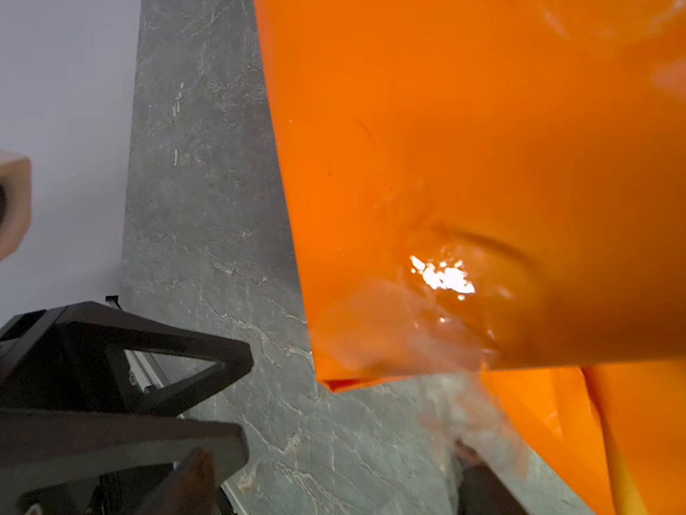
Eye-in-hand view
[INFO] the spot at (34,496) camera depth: 11.9 centimeters
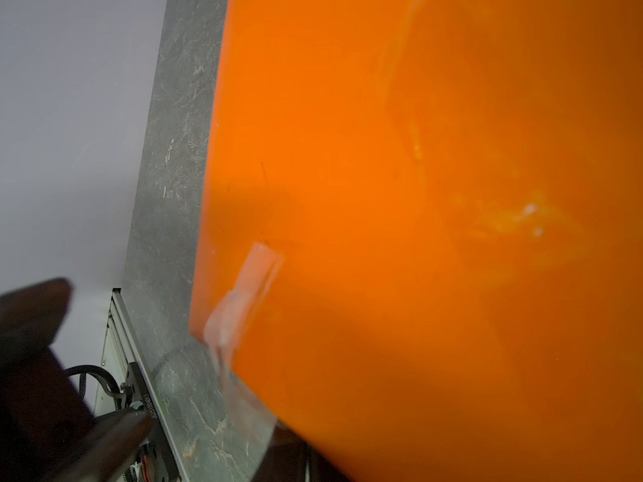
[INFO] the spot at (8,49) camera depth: 36.5 centimeters
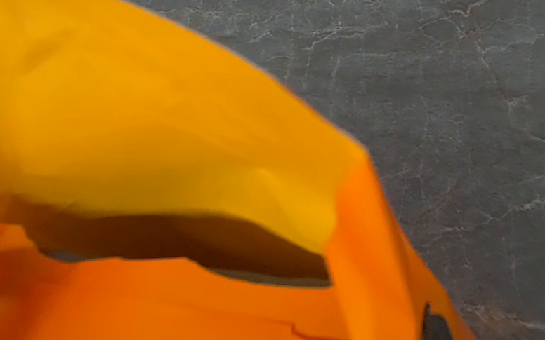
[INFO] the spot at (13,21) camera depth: 7.9 centimeters
